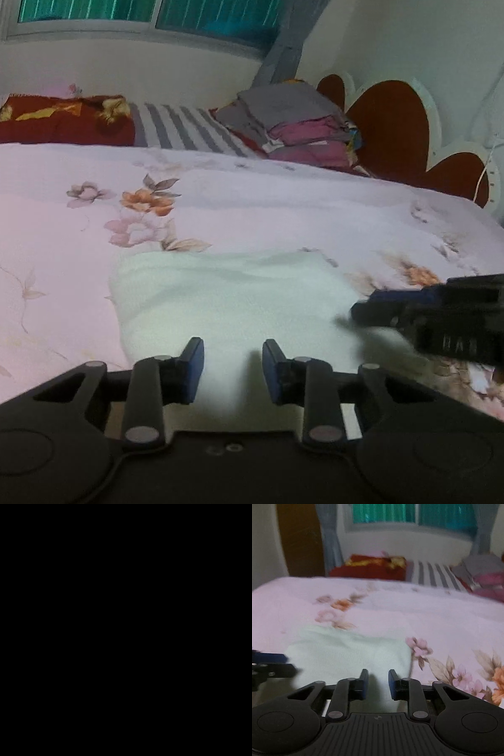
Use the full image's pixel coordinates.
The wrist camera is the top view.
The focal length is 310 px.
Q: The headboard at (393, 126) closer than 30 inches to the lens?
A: no
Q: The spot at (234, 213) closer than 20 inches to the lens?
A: yes
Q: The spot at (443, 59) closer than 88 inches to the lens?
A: yes
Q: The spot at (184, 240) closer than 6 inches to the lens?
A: no
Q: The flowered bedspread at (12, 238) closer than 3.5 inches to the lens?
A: no
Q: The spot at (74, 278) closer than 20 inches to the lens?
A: yes
